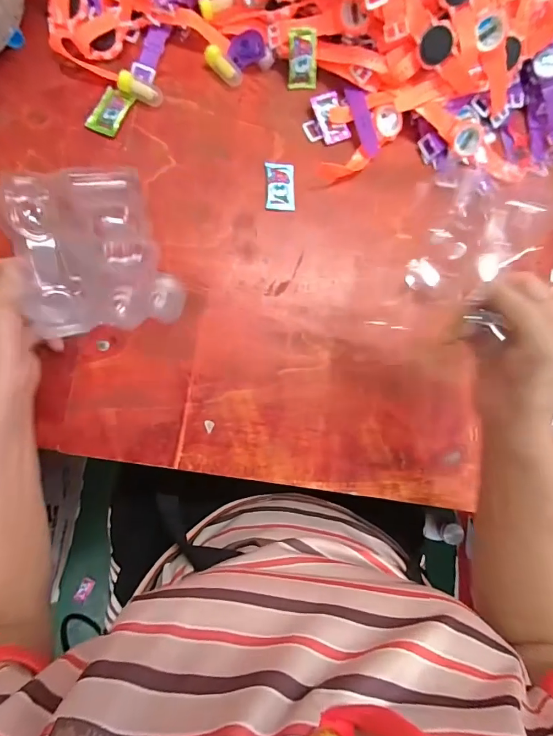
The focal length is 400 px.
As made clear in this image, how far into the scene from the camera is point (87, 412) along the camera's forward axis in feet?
1.292

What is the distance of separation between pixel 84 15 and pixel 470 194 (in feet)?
1.514

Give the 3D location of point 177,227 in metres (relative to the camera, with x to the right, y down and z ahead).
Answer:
(-0.103, -0.146, 0.419)

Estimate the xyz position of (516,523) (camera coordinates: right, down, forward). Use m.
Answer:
(0.184, 0.120, 0.310)

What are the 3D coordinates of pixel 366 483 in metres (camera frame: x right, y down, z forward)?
(0.092, 0.119, 0.414)

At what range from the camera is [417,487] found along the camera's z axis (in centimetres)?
42.1

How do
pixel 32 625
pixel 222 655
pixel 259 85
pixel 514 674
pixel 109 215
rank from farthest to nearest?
pixel 259 85, pixel 109 215, pixel 32 625, pixel 514 674, pixel 222 655

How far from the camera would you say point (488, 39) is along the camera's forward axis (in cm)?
40.8

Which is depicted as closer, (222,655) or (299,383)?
(222,655)

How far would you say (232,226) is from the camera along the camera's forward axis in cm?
43.2

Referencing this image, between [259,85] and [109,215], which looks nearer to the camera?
[109,215]

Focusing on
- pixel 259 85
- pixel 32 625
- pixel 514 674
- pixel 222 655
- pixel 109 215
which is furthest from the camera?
pixel 259 85

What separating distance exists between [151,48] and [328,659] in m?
0.583

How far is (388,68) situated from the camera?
42.8 centimetres

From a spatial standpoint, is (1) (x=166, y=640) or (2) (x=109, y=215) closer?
(1) (x=166, y=640)

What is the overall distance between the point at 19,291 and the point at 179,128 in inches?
9.72

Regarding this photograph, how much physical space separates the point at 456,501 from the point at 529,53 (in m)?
0.476

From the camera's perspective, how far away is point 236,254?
427mm

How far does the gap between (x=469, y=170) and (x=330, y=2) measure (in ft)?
0.749

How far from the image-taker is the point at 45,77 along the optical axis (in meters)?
0.431

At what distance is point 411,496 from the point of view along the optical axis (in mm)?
418

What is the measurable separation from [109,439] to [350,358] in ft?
0.835

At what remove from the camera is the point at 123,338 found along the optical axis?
0.408 meters
